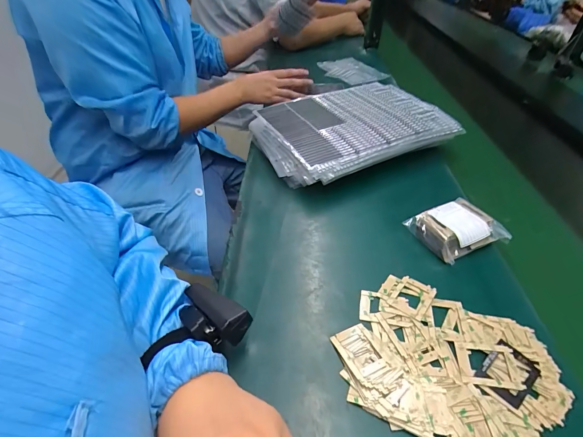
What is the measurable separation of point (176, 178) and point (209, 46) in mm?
377

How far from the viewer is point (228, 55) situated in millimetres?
1004

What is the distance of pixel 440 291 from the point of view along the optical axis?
0.383 meters

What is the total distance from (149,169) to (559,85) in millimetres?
1182

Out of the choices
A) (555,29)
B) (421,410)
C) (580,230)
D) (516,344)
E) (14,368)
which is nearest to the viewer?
(14,368)

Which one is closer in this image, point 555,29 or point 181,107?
point 181,107

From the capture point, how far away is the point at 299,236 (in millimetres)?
442

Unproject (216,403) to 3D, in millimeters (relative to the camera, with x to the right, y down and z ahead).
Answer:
(-56, 138, 241)

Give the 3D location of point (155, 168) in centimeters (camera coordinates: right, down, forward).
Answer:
(-31.7, -11.6, 75.3)

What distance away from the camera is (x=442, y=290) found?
386 millimetres

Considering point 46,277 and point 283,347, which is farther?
point 283,347

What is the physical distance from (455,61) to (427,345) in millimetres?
1610

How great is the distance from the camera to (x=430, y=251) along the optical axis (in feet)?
1.376

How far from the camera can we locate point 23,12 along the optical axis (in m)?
0.532

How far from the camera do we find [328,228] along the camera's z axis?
1.484ft

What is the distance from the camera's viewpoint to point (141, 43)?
2.028ft

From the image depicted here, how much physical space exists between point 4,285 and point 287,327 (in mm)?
240

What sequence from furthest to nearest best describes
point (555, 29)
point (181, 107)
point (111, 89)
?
point (555, 29)
point (181, 107)
point (111, 89)

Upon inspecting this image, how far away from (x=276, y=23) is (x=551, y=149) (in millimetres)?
1073

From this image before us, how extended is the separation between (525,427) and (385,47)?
102.3 centimetres

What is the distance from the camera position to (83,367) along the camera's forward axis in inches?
7.12

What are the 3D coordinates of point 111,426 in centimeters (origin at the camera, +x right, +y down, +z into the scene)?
(-10.2, 11.8, 18.3)

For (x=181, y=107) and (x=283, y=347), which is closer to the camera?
(x=283, y=347)
